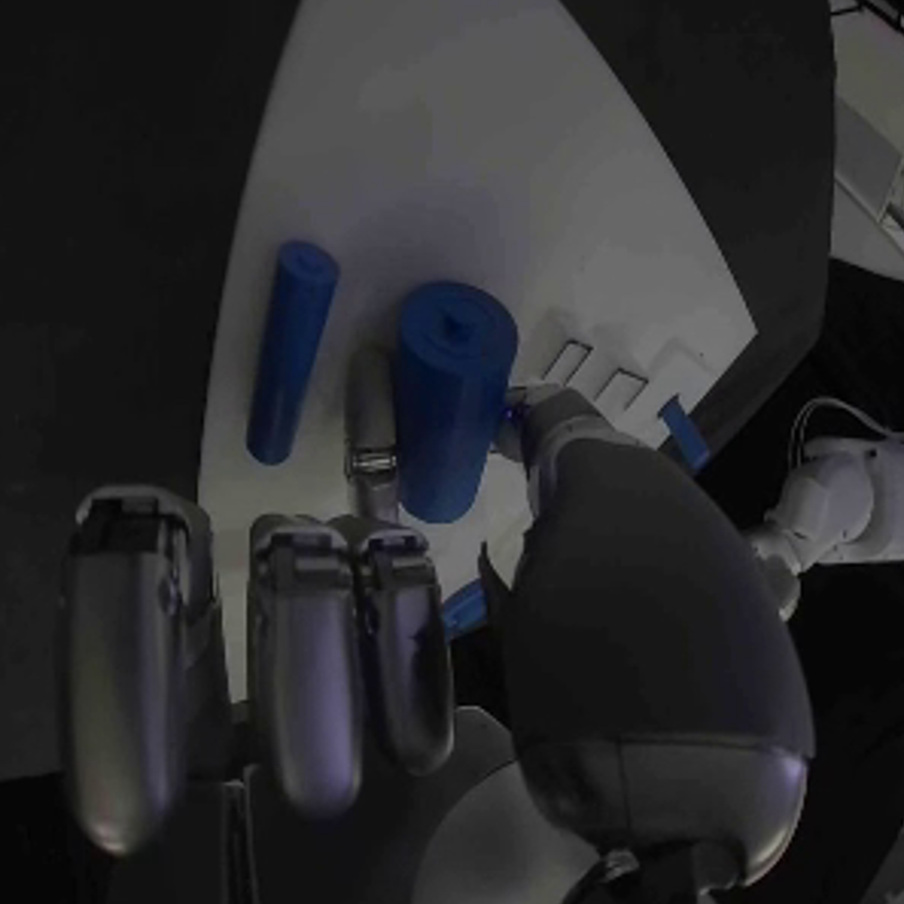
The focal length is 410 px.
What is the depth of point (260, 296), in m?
0.091
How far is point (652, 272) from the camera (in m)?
0.159
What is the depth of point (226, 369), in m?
0.100
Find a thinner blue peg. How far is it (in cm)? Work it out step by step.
Position in the image: (290, 348)
Edges: (263, 464), (313, 247)
Size in pixels = sqrt((313 - 263)^2 + (464 - 247)^2) = 223 px
Actual size ≈ 5.1 cm
Depth = focal length * actual size / size in pixels = 410 * 5.1 / 223 = 9.4 cm
